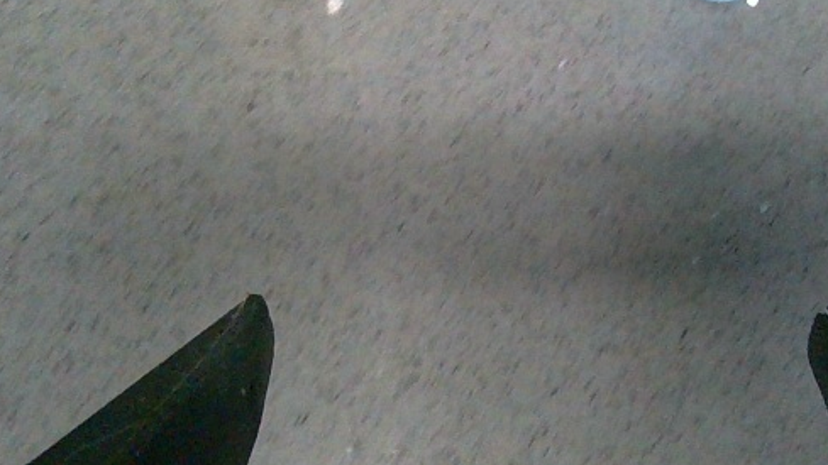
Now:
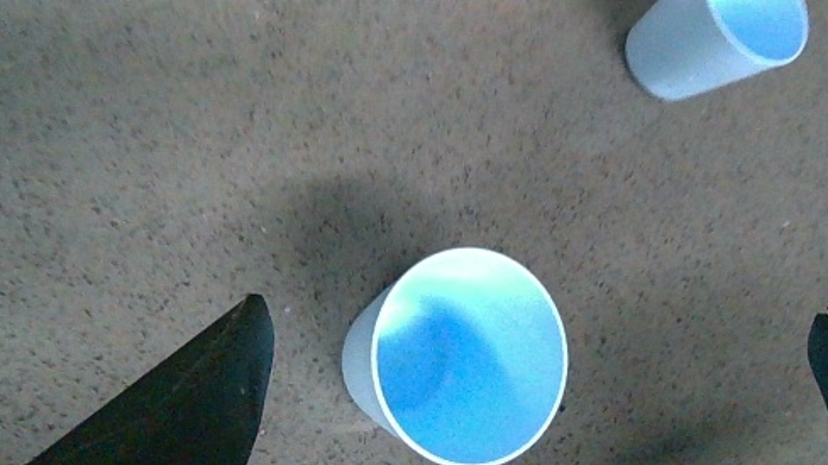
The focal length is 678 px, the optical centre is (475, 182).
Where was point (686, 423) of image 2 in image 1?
out of view
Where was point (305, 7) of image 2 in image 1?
out of view
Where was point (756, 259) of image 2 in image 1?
out of view
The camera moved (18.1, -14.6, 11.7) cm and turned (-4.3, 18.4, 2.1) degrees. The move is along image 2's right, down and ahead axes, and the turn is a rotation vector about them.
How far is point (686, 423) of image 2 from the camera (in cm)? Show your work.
In image 1: out of view, so can't triangulate
Depth ≈ 36.3 cm
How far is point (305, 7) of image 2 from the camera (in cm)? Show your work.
In image 1: out of view, so can't triangulate
Depth ≈ 34.4 cm
